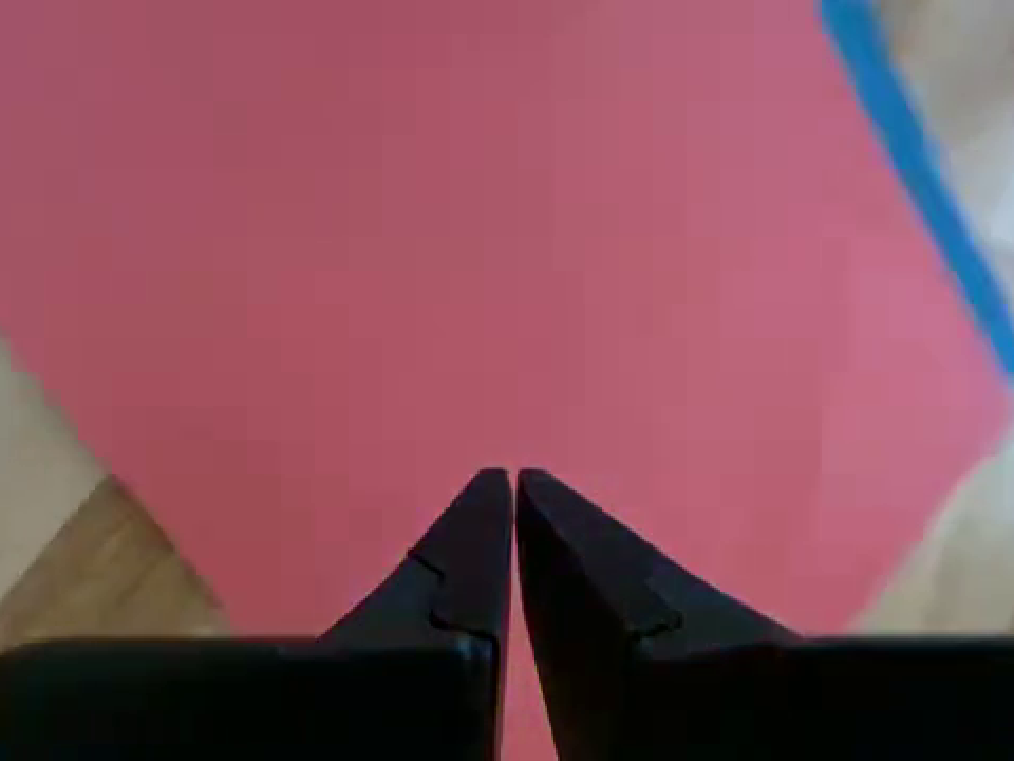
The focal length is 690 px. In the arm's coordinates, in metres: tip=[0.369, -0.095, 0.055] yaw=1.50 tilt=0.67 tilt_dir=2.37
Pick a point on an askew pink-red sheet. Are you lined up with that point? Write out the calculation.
Askew pink-red sheet: at (472, 275)
Spot straight below the gripper: (406, 501)
Gap right in the picture ≈ 0.014 m
Gap up in the picture ≈ 0.051 m
Picture right, in the arm's axes = (cos(yaw), sin(yaw)) = (cos(1.50), sin(1.50)) = (0.071, 0.997)
Picture up, in the arm's axes = (-sin(yaw), cos(yaw)) = (-0.997, 0.071)
Move = gap right × picture right + gap up × picture up = 0.014 × (0.071, 0.997) + 0.051 × (-0.997, 0.071) = (-0.050, 0.018) m
Target = tip + move = (0.369, -0.095) + (-0.050, 0.018) = (0.319, -0.077) m
Length of the move = √((-0.050)² + 0.018²) = 0.053 m
Lined up (within 0.02 m)? 0.053 ≥ 0.02, so no
